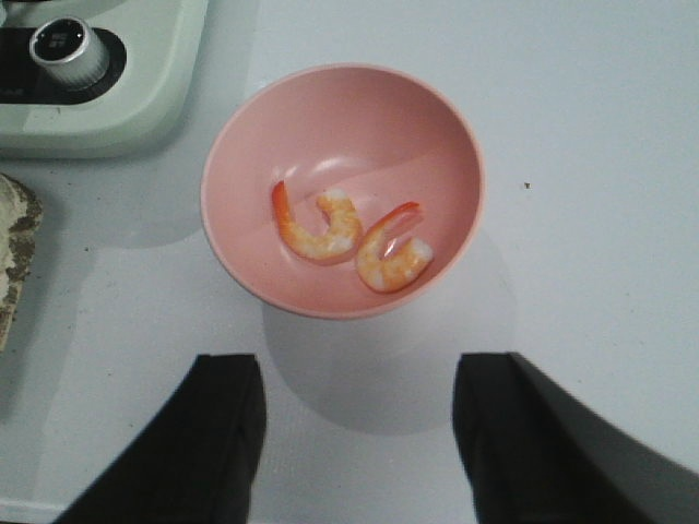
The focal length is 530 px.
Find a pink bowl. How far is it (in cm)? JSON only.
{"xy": [367, 131], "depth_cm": 30.7}
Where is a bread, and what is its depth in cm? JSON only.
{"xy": [20, 206], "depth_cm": 28.5}
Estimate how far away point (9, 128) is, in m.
0.285
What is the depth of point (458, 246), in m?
0.246
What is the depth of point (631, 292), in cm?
28.5
